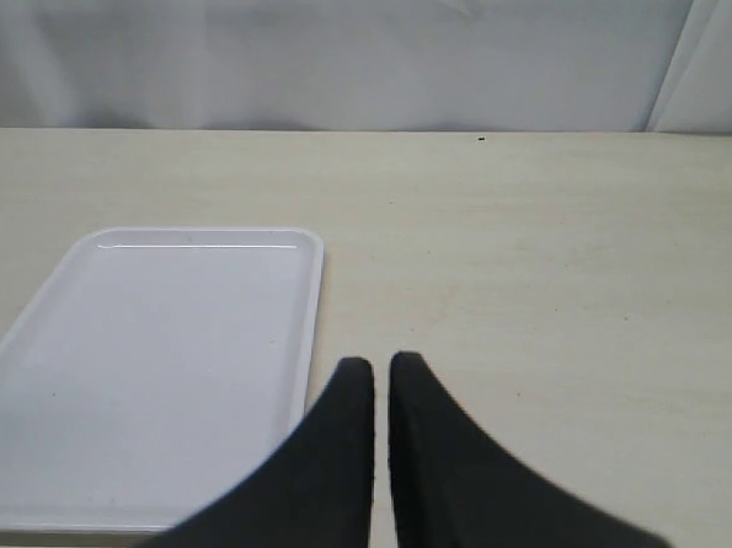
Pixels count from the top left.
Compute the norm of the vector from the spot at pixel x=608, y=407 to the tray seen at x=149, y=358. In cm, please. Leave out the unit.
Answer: 29.0
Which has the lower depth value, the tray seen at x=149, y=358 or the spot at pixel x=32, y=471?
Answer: spot at pixel x=32, y=471
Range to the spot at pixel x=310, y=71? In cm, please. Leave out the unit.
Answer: 66.8
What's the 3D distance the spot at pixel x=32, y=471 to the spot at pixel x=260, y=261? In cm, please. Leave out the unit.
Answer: 22.2
